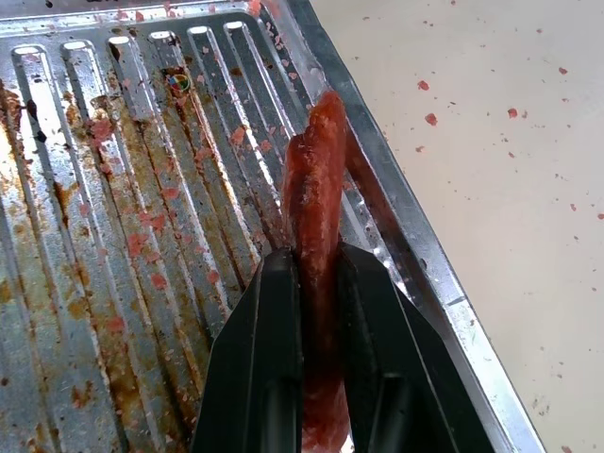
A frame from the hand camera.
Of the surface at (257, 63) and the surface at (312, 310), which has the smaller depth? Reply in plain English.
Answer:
The surface at (312, 310), I think.
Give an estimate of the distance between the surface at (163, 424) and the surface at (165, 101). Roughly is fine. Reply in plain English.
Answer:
Just about 10 centimeters.
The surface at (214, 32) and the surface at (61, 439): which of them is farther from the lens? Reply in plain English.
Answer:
Looks like the surface at (214, 32).
